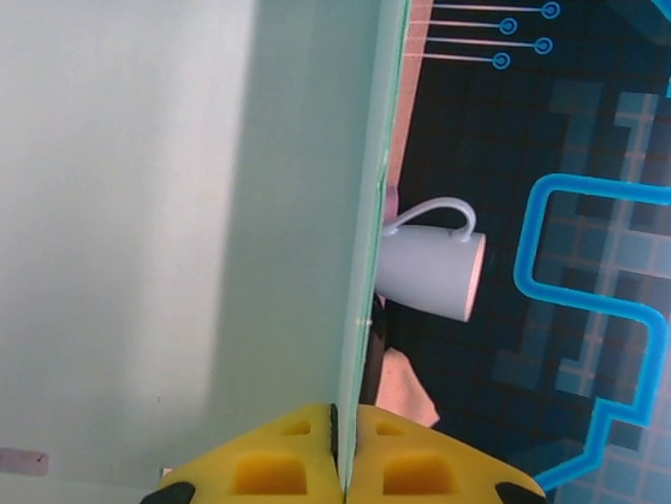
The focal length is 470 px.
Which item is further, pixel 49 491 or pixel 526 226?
pixel 526 226

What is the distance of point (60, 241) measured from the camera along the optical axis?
13.9cm

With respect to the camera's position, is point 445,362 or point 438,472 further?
point 445,362

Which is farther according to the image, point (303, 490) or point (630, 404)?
point (630, 404)

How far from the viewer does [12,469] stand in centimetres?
14.2

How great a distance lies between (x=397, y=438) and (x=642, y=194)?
494mm

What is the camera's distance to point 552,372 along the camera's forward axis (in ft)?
1.60

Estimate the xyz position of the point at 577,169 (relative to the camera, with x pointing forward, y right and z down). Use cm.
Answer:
(48.0, 24.8, -8.5)

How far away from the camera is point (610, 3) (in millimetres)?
470

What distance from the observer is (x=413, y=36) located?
1.578 ft

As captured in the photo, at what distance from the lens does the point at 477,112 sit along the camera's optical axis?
1.675 ft

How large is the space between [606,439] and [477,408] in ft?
0.42

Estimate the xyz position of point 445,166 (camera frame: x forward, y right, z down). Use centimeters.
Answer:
(52.2, 12.2, -9.4)

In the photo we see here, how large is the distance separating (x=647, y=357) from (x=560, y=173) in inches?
7.97

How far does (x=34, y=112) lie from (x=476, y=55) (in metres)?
0.48

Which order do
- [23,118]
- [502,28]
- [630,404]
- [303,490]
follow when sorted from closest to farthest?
[303,490] < [23,118] < [630,404] < [502,28]

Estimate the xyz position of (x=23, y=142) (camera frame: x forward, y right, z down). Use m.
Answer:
(0.138, -0.092, -0.032)

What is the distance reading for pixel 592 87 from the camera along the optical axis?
1.560 ft

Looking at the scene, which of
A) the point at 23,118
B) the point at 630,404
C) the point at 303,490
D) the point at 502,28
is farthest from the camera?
the point at 502,28

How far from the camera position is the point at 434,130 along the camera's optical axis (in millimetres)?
525

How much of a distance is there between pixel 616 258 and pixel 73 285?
489 millimetres

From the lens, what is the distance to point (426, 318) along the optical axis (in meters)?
0.53
